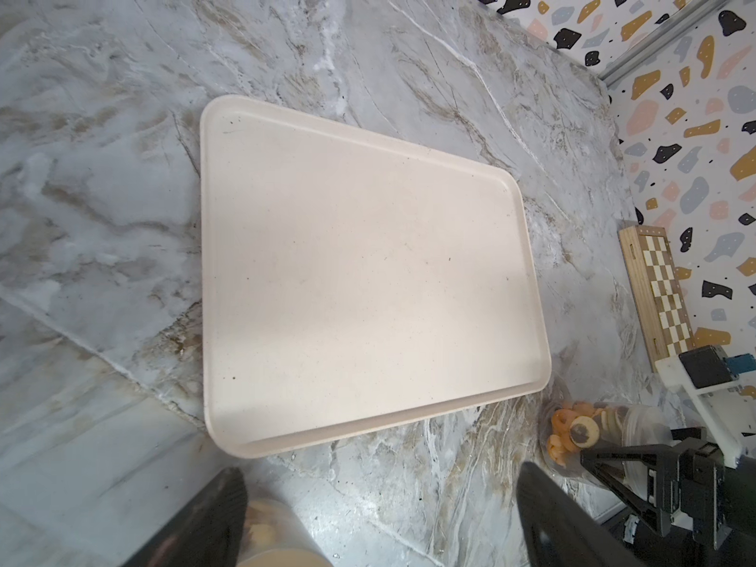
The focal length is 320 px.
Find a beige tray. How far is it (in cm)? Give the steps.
Pixel: (373, 321)
Endpoints: (373, 132), (378, 428)
Size in pixels = √((378 - 373)² + (428 - 132)²) = 296 px
Real size ≈ 27.2 cm
Depth = focal length × real size / size in pixels = 320 × 27.2 / 296 = 29.4 cm
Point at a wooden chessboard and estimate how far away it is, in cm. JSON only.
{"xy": [644, 242], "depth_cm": 56.1}
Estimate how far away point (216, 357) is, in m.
0.23
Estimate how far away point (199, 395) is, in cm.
22.6
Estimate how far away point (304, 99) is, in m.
0.31
